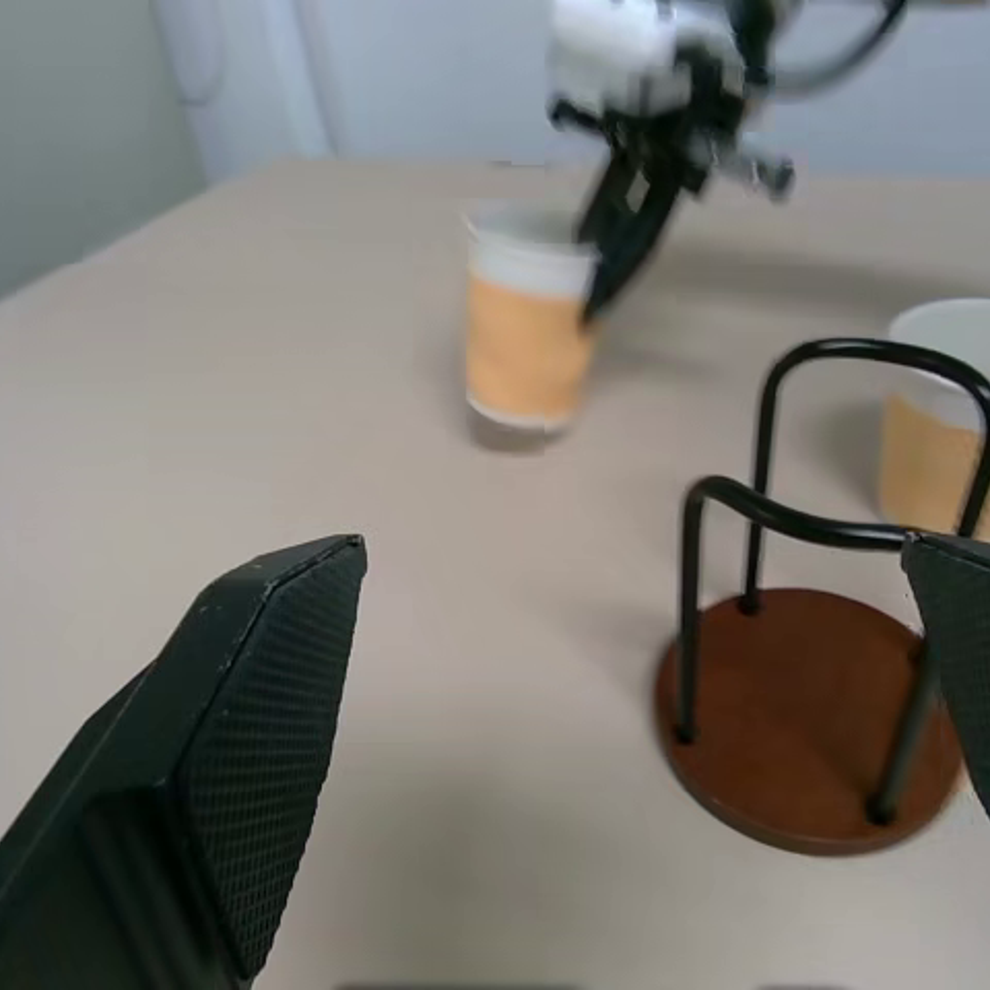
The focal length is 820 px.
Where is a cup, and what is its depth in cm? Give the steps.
Location: (529, 341)
Edges: (469, 319), (580, 321)
Span in the image = √((580 − 469)² + (321 − 319)²) = 111 px
Physical span ≈ 5.1 cm
Distance = focal length × physical span ÷ span in the image = 820 × 5.1 ÷ 111 = 37.7 cm
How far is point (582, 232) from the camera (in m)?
0.36
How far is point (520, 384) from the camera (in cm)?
37.5
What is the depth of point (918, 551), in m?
0.10
